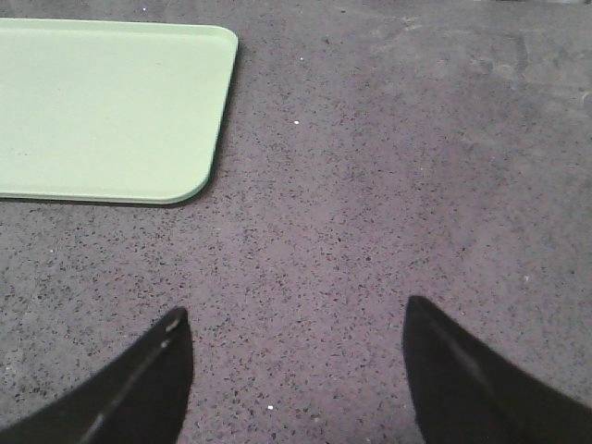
**how far up or down should you move the gripper, in its own frame, to line up on the light-green tray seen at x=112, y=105?**
up: 10 millimetres

**Does the light-green tray lie left or right of the jaws?**
left

**What's the along-axis gap between the gripper tips and the light-green tray?**
~355 millimetres

